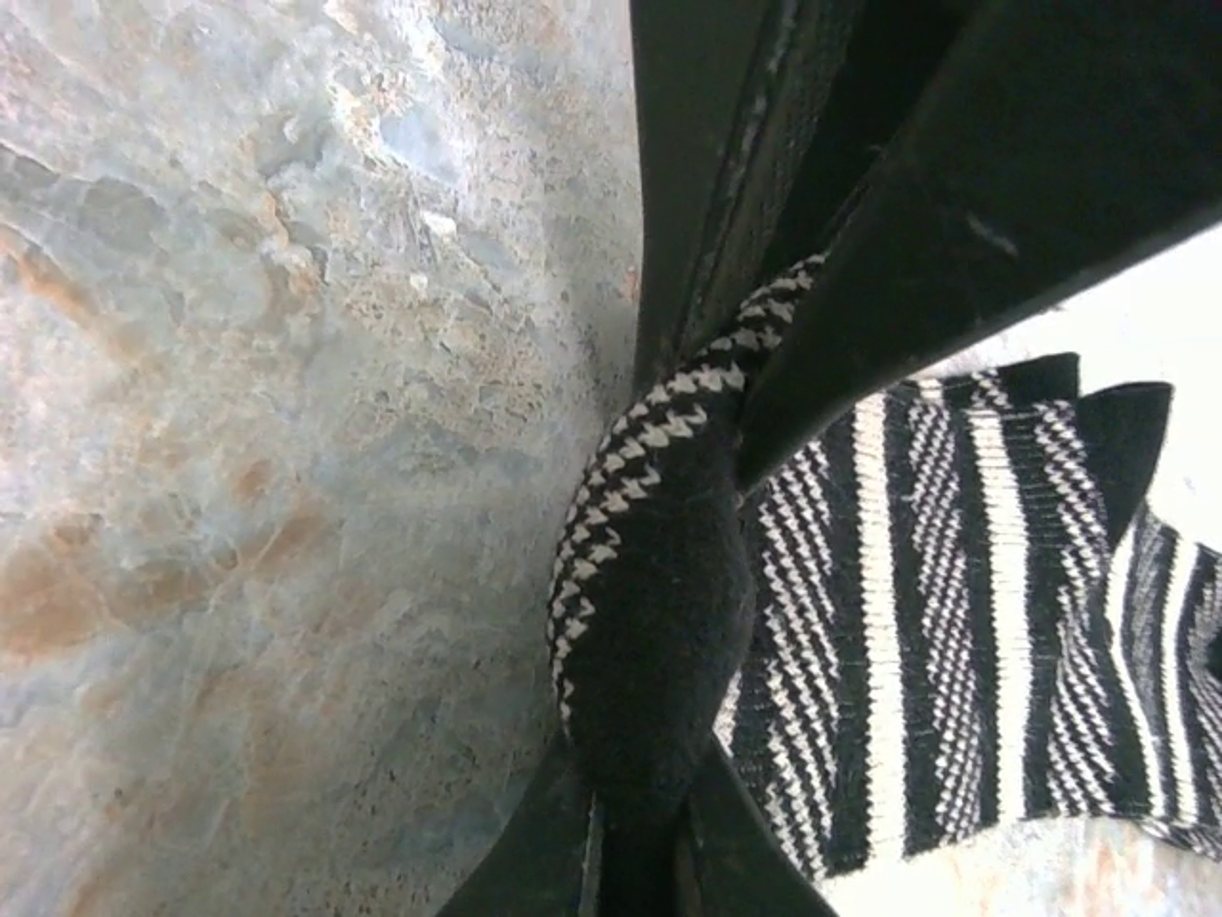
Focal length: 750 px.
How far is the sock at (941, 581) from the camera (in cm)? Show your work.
Physical size ≈ 9.1 cm
Opposite edges: (929, 848), (951, 381)
Size in pixels = √((951 - 929)² + (848 - 381)²) = 468 px
Distance = focal length · physical size / size in pixels = 750 · 9.1 / 468 = 14.6 cm
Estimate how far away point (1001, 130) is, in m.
0.041
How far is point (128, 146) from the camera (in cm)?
7.9
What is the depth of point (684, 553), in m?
0.076
